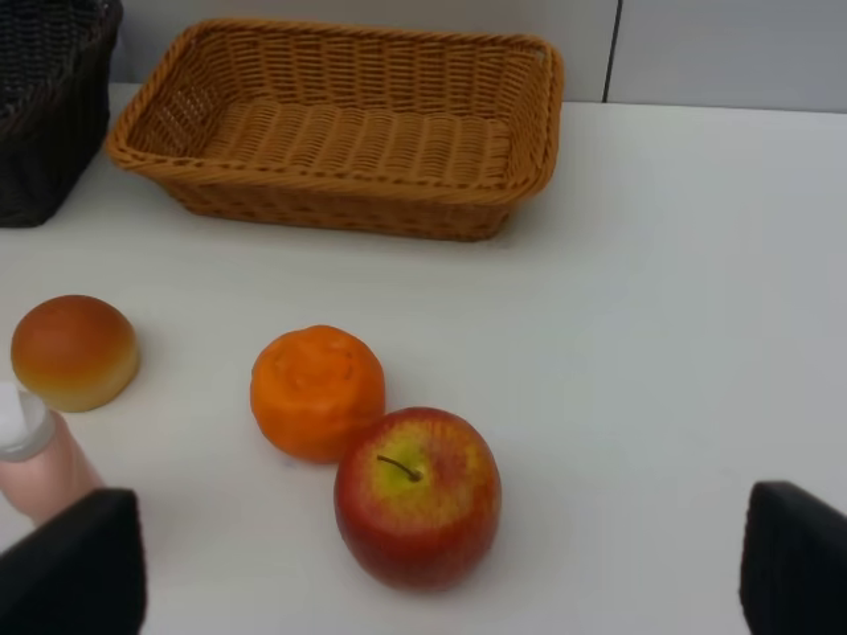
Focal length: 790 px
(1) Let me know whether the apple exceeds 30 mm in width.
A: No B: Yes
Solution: B
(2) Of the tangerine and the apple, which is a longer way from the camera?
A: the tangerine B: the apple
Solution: A
